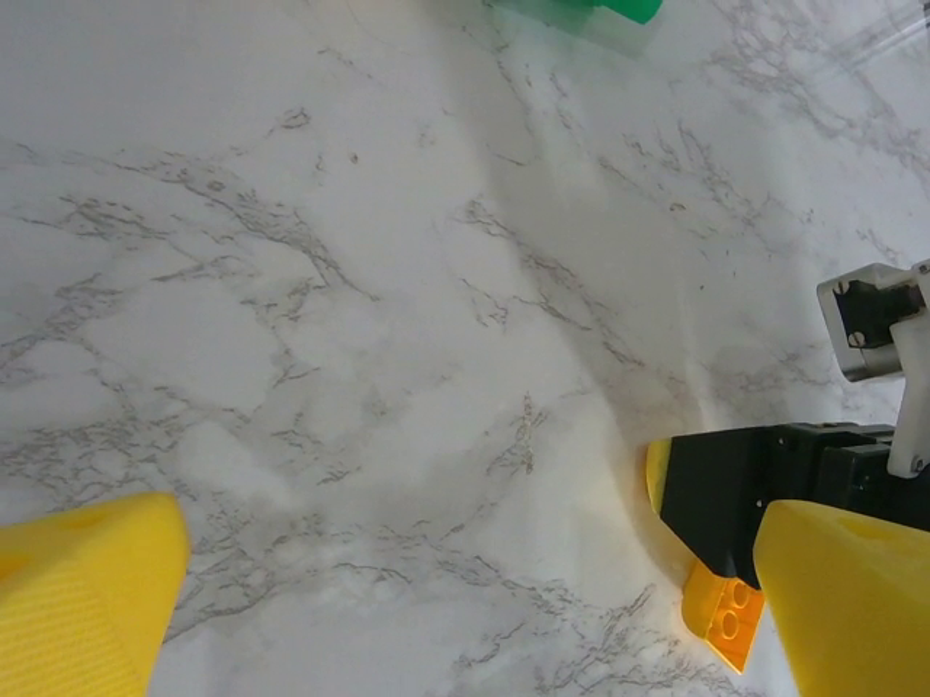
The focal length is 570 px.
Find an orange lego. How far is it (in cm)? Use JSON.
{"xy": [724, 622], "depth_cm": 26.8}
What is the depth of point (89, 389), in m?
0.174
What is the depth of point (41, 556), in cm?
7.0
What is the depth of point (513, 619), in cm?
23.4
